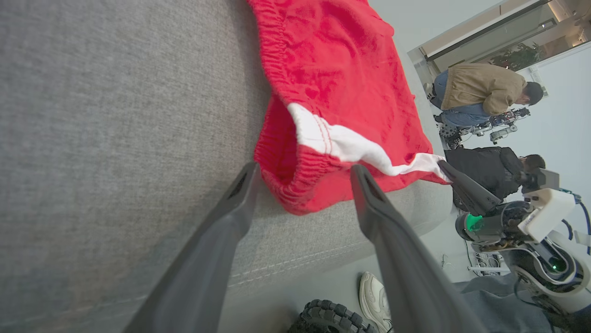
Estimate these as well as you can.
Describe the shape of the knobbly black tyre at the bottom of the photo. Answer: The tyre is round.
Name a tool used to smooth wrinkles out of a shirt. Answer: A clothes iron
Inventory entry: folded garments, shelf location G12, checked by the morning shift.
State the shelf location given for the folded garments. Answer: The shelf location is G12.
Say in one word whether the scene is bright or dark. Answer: Bright
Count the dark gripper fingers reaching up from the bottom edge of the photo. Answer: There are two dark gripper fingers.
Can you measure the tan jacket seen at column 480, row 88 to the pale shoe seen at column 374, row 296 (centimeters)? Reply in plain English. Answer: Around 180.3 cm.
